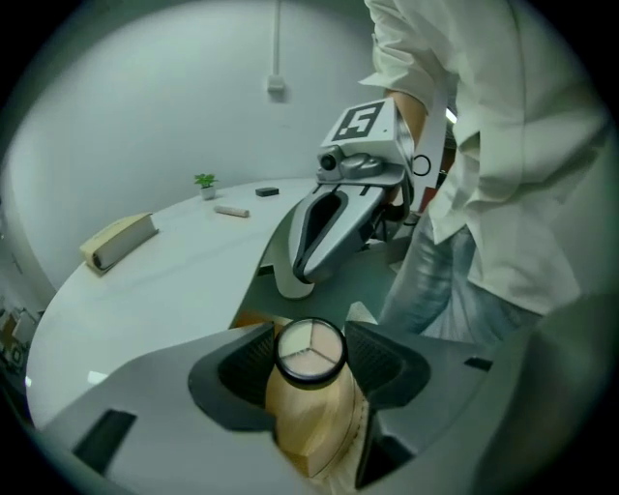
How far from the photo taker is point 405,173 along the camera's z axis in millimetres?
115

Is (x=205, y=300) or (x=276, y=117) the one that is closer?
(x=205, y=300)

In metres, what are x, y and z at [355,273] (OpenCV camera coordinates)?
(0.408, 0.209, 1.211)

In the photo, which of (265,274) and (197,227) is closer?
(197,227)

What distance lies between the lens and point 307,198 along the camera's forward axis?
17.8 centimetres

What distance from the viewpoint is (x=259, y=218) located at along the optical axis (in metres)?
0.282

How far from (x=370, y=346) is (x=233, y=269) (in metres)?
0.149

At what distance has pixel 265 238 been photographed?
8.35 inches

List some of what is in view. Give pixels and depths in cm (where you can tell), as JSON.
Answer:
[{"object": "light wooden drawer", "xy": [312, 436]}, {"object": "compact", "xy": [310, 351], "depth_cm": 7.8}]

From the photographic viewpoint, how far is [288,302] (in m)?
1.000

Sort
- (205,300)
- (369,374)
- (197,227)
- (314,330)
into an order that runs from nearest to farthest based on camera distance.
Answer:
1. (369,374)
2. (314,330)
3. (205,300)
4. (197,227)

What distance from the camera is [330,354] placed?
76 mm

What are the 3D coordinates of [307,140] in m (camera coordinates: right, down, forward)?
(-0.006, -0.707, 0.823)

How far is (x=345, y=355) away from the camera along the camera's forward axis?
80 mm

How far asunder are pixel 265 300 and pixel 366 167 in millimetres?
1070

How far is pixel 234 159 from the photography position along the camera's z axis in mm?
733

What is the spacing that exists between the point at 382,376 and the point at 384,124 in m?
0.198

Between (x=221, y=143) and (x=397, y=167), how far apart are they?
3.140ft
